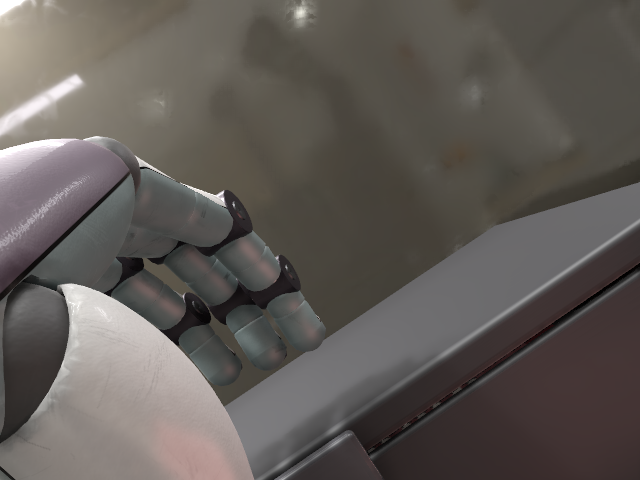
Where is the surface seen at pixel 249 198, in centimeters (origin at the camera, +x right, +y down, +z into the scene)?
(-7.8, -4.6, 63.9)

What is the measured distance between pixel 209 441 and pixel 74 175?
0.05 metres

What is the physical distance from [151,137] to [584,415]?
0.56 meters

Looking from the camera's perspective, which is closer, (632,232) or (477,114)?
(632,232)

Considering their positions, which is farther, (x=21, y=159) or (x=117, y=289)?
(x=117, y=289)

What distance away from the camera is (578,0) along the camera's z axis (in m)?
0.67

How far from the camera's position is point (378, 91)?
2.141 ft

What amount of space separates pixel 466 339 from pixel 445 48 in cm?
54.1

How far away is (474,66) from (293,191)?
250 mm

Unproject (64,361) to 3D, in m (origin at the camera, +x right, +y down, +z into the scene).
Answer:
(-0.034, 0.016, 0.076)

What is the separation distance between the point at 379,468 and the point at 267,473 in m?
0.04

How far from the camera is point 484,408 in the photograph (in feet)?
0.61

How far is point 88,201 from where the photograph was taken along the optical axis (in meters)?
0.10

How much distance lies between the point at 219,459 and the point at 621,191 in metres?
0.23

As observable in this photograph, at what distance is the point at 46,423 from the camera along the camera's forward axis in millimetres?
75

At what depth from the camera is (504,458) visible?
7.25 inches

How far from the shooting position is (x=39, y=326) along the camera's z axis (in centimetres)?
7.7

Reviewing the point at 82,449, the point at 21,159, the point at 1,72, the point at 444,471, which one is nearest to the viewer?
the point at 82,449

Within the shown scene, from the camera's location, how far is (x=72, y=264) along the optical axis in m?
0.09

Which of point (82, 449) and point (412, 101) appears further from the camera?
point (412, 101)

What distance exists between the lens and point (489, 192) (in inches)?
25.49

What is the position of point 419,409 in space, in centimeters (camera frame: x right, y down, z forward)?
(3.2, 5.4, 18.5)

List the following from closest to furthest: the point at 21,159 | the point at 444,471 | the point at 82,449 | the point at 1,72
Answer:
1. the point at 82,449
2. the point at 21,159
3. the point at 444,471
4. the point at 1,72
